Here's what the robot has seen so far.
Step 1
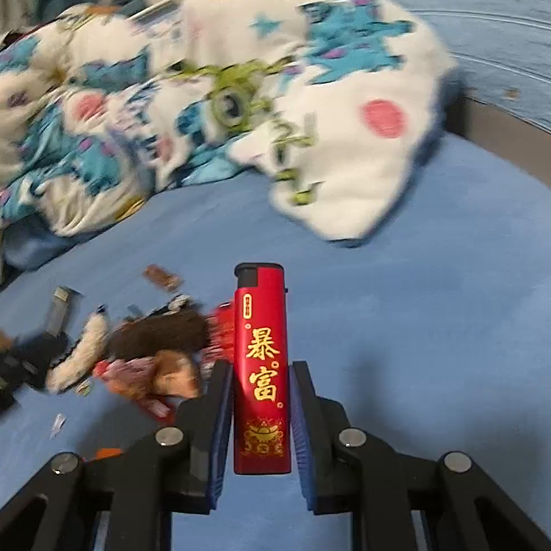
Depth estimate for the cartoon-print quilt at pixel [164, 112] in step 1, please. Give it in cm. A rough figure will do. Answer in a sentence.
The distance from the camera to the cartoon-print quilt at pixel [164, 112] in step 1 is 63 centimetres.
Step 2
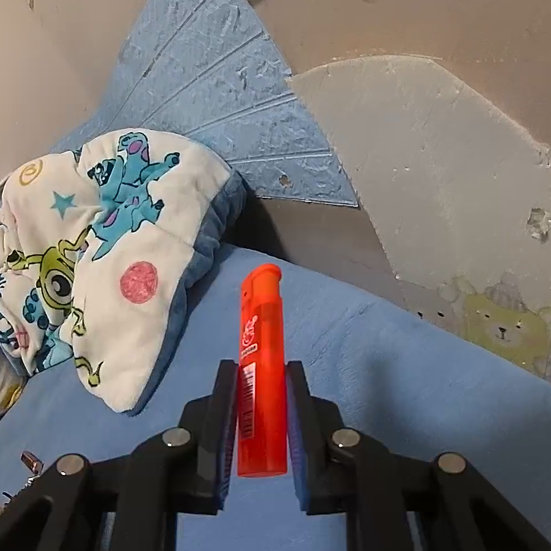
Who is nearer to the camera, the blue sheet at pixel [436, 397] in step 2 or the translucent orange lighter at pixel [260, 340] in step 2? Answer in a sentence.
Of the blue sheet at pixel [436, 397] in step 2 and the translucent orange lighter at pixel [260, 340] in step 2, the camera is closer to the translucent orange lighter.
